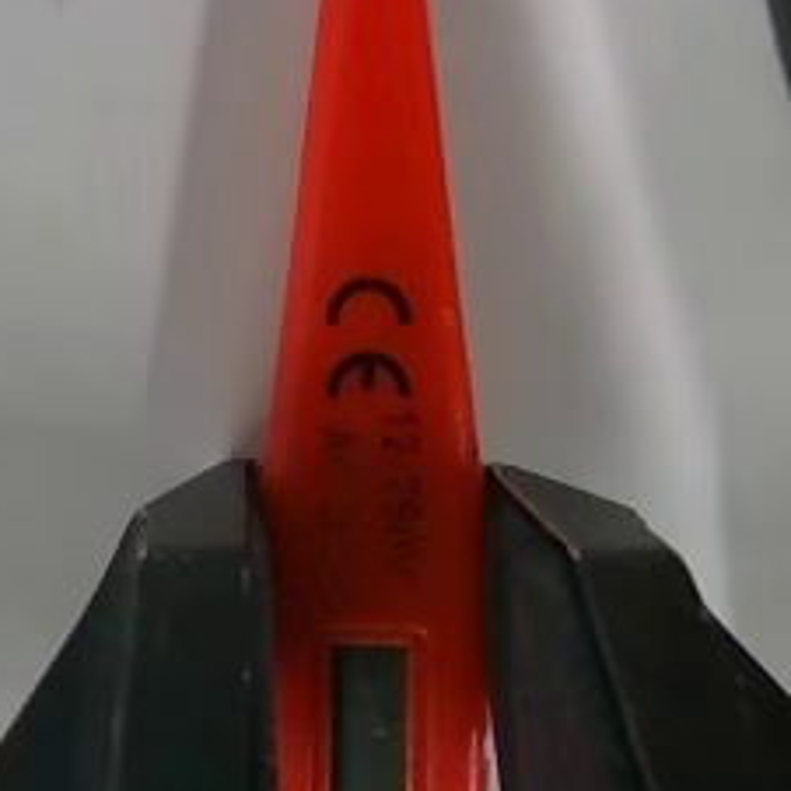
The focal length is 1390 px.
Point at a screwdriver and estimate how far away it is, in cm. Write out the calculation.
Pixel: (372, 488)
Endpoints: (270, 422), (469, 419)
Size in pixels = √((469 − 270)² + (422 − 419)²) = 199 px
Real size ≈ 1.4 cm
Distance from the camera = focal length × real size ÷ size in pixels = 1390 × 1.4 ÷ 199 = 9.8 cm
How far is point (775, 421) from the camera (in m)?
0.101
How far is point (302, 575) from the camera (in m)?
0.097
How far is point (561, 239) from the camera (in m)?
0.096
